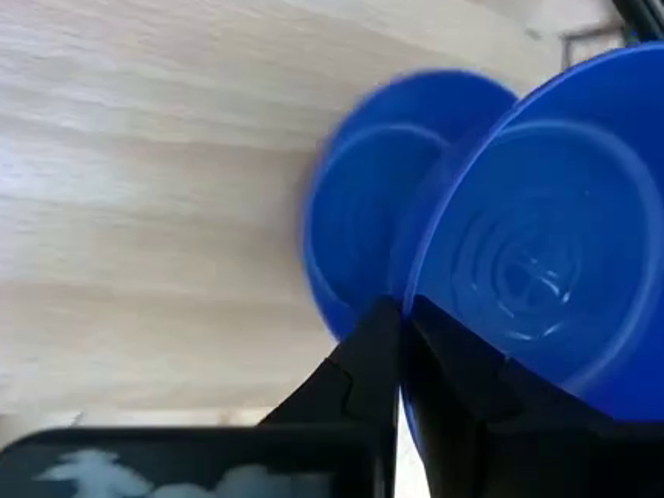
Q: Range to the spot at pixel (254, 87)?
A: Around 8.0 inches.
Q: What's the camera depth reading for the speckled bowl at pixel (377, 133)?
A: I don't see any speckled bowl in this image.
